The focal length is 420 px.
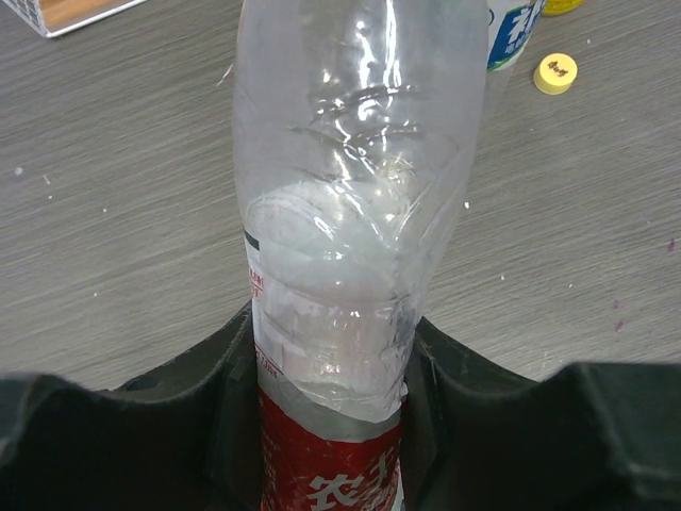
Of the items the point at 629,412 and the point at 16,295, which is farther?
the point at 16,295

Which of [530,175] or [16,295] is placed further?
[16,295]

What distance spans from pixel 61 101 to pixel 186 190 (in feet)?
0.519

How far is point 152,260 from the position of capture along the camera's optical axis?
347 mm

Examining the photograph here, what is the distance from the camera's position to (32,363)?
1.121 feet

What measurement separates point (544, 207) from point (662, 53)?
161 mm

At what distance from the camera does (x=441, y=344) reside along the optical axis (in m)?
0.099

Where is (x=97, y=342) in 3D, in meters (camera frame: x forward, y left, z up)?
(0.339, 0.200, -0.069)

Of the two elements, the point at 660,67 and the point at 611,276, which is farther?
the point at 660,67

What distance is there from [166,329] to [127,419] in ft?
1.030

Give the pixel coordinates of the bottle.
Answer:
(351, 160)

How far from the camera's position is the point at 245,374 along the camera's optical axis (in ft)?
0.324

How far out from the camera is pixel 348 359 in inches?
3.44

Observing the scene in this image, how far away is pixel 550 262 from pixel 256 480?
10.86 inches

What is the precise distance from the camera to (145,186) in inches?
14.15

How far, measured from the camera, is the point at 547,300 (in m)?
0.309

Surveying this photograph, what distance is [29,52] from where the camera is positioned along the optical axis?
39.7cm

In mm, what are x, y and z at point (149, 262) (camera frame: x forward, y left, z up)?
(347, 160, -4)
